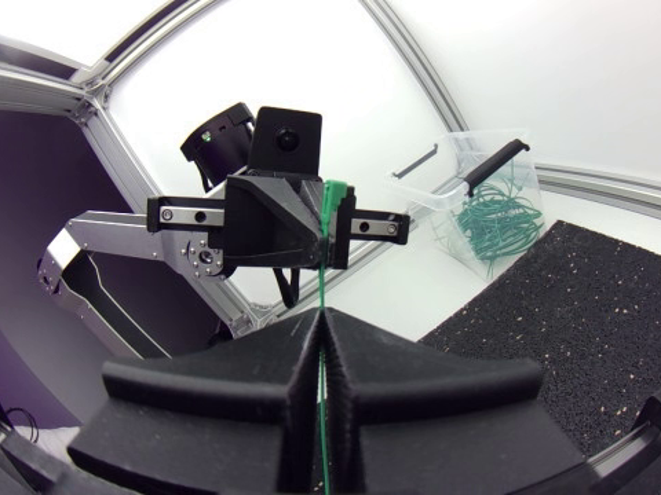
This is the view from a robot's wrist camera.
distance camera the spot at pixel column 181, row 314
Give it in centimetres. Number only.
141.2
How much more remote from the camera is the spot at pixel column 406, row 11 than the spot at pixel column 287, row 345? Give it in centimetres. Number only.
49.0
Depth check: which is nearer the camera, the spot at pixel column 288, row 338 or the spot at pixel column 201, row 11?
spot at pixel column 288, row 338
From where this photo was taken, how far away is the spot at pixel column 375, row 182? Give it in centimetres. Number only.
74.4
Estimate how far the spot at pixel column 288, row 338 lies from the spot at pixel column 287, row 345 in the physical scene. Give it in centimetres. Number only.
0.6
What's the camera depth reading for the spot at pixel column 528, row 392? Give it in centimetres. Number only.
3.7
